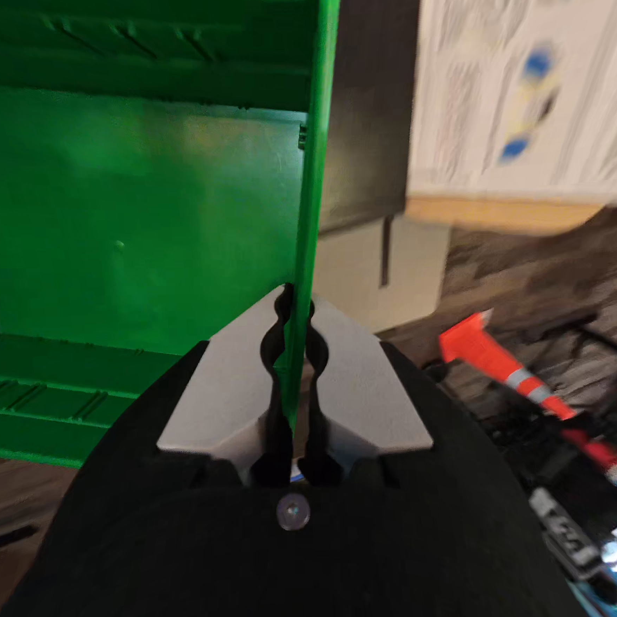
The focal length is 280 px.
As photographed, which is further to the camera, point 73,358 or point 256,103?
point 73,358

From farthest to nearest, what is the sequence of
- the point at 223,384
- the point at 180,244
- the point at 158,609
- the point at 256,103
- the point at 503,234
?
the point at 503,234 → the point at 180,244 → the point at 256,103 → the point at 223,384 → the point at 158,609

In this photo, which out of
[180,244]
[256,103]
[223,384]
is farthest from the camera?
[180,244]

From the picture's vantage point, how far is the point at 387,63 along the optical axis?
0.267 meters

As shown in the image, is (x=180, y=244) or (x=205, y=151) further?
(x=180, y=244)

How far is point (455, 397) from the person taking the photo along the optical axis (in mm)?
2322

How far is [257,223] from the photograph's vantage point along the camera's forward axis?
19.1cm

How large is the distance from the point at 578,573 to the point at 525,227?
5.709ft

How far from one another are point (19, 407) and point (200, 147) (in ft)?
0.676

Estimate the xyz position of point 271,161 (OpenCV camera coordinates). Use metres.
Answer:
(-0.024, -0.089, 0.175)

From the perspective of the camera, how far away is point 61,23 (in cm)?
10.5

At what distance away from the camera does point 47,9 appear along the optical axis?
98 mm

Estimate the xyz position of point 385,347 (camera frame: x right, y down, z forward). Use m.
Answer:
(0.025, 0.013, 0.093)

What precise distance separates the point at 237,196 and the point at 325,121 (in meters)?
0.108

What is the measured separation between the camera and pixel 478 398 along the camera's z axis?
2.530m

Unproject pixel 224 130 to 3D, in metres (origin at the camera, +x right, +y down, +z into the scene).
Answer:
(-0.050, -0.105, 0.168)

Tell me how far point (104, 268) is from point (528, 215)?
18.14 inches

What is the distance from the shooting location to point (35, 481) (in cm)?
134.6

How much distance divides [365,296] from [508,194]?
1.150 ft

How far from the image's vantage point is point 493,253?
1.697 metres

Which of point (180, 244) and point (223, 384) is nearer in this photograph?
point (223, 384)

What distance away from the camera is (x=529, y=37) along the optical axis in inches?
11.73

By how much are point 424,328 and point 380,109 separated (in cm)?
170.0
